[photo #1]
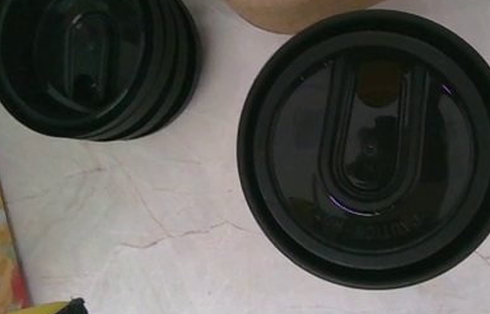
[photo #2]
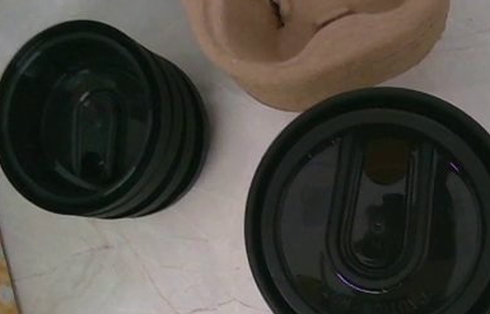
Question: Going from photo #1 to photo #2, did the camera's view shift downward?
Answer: no

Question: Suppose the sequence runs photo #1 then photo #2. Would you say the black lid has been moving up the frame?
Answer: no

